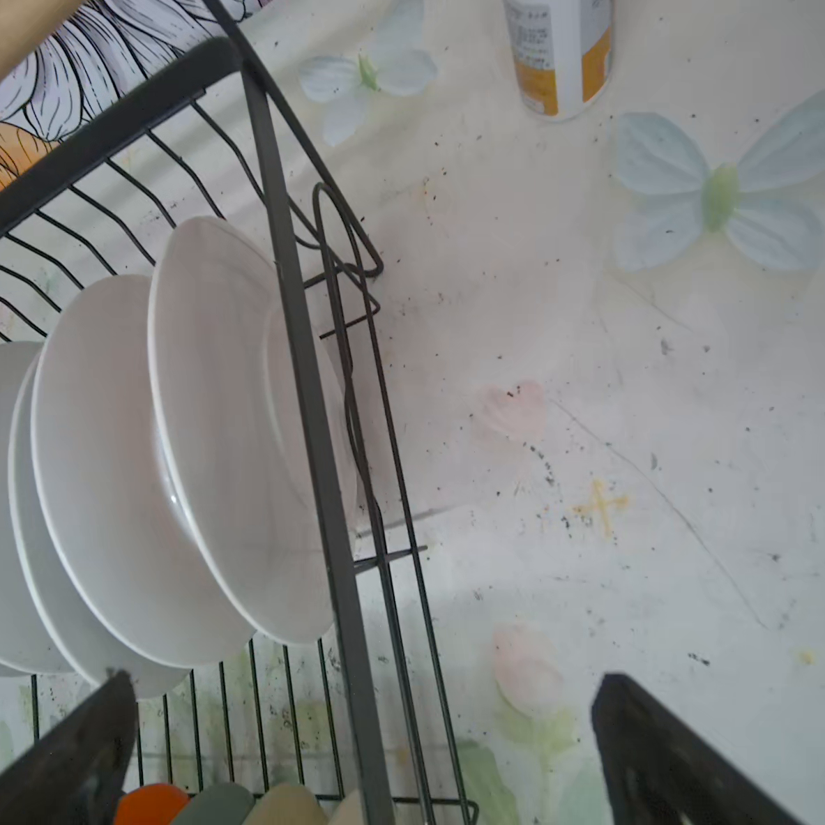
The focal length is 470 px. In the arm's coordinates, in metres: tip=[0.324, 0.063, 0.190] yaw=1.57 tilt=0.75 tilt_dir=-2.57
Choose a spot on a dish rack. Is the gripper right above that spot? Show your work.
Dish rack: at (195, 76)
Spot straight below the gripper: (510, 577)
Gap right in the picture ≈ -0.087 m
Gap up in the picture ≈ 0.196 m
Picture right, in the arm's axes = (cos(yaw), sin(yaw)) = (cos(1.57), sin(1.57)) = (0.001, 1.000)
Picture up, in the arm's axes = (-sin(yaw), cos(yaw)) = (-1.000, 0.001)
Move = gap right × picture right + gap up × picture up = -0.087 × (0.001, 1.000) + 0.196 × (-1.000, 0.001) = (-0.196, -0.087) m
New position = tip + move = (0.324, 0.063) + (-0.196, -0.087) = (0.128, -0.024) m
Length of the move = √((-0.196)² + (-0.087)²) = 0.214 m
Lined up (within 0.02 m)? 0.214 ≥ 0.02, so no
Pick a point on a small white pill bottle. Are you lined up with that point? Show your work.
Small white pill bottle: at (558, 21)
Spot straight below the gripper: (510, 577)
Gap right in the picture ≈ 0.043 m
Gap up in the picture ≈ 0.241 m
Picture right, in the arm's axes = (cos(yaw), sin(yaw)) = (cos(1.57), sin(1.57)) = (0.001, 1.000)
Picture up, in the arm's axes = (-sin(yaw), cos(yaw)) = (-1.000, 0.001)
Move = gap right × picture right + gap up × picture up = 0.043 × (0.001, 1.000) + 0.241 × (-1.000, 0.001) = (-0.241, 0.043) m
New position = tip + move = (0.324, 0.063) + (-0.241, 0.043) = (0.083, 0.106) m
Length of the move = √((-0.241)² + 0.043²) = 0.245 m
Lined up (within 0.02 m)? 0.245 ≥ 0.02, so no
